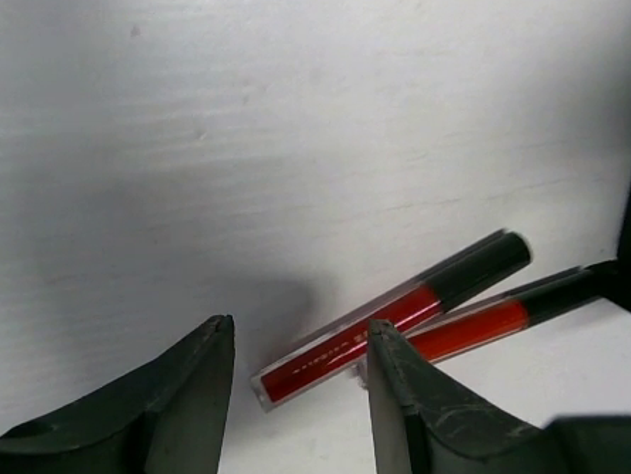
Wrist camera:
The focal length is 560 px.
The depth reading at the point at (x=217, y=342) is 5.3 in.
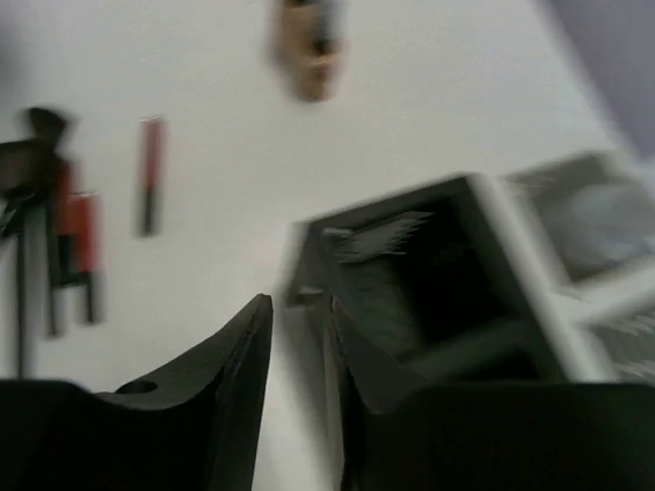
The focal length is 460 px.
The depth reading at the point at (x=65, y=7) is 16.3 in.
